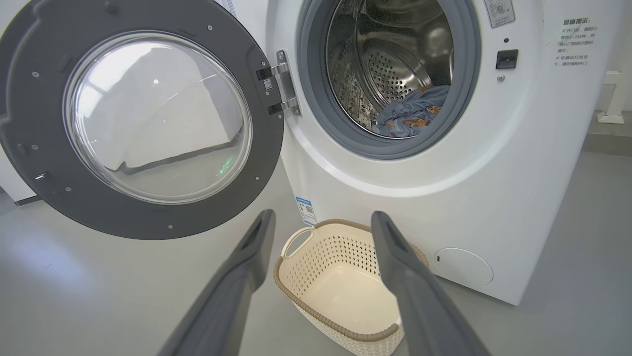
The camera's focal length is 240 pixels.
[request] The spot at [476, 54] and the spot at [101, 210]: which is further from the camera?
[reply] the spot at [101, 210]
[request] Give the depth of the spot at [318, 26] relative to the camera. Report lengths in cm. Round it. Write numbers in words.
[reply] forty-four centimetres
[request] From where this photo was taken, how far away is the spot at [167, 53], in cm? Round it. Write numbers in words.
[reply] thirty-seven centimetres
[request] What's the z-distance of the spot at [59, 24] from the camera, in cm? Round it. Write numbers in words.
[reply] thirty centimetres
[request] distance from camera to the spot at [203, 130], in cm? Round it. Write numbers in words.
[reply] forty-four centimetres
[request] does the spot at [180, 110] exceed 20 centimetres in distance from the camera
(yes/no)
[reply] yes
